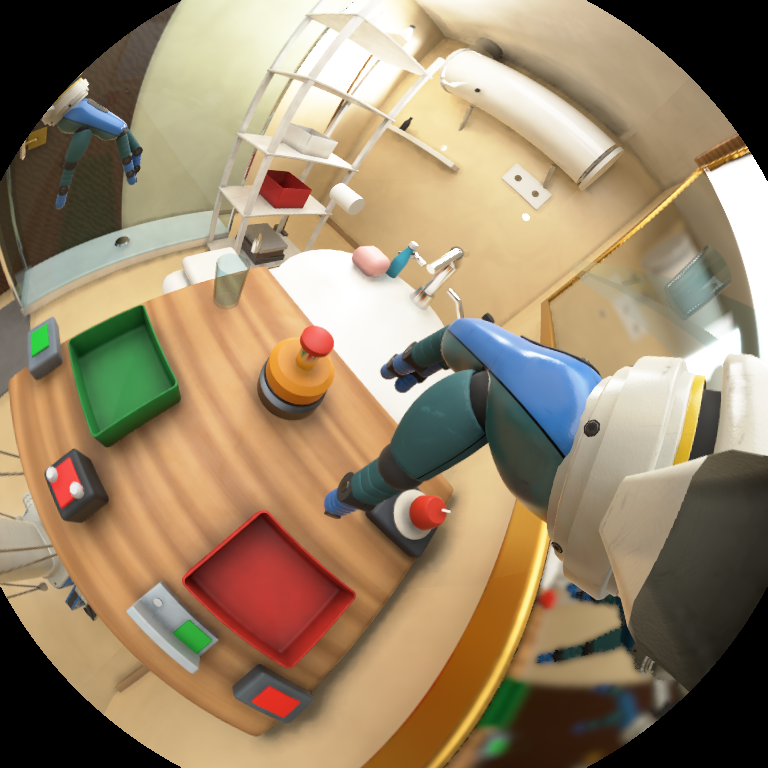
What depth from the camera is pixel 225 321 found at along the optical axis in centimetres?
36.0

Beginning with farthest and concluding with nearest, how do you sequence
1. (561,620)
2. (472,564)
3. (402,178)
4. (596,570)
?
1. (402,178)
2. (472,564)
3. (561,620)
4. (596,570)

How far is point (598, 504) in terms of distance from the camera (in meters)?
0.03

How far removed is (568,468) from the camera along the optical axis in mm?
46

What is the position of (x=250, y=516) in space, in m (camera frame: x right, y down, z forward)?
(-0.159, 0.158, 0.257)

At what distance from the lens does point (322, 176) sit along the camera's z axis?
205.1 centimetres

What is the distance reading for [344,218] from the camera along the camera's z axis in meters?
2.35

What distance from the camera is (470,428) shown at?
0.08 m

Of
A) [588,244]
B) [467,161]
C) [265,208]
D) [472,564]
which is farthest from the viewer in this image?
[467,161]

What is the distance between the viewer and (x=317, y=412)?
1.255ft

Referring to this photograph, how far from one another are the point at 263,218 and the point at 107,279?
1504mm

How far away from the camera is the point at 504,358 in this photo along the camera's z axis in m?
0.08

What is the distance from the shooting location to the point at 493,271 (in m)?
1.88

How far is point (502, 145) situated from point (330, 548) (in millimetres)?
2507

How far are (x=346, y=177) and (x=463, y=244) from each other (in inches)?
42.99

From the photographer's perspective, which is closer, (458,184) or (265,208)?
(265,208)

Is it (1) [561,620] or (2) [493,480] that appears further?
(2) [493,480]

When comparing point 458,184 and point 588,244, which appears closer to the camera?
point 588,244

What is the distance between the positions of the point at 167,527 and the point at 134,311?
284mm

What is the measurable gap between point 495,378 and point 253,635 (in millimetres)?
351

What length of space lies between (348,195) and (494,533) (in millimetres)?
1191

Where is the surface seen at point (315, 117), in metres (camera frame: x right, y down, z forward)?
(-0.568, -2.211, 1.304)

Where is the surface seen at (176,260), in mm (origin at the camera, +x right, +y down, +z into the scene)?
(-1383, -823, 1217)
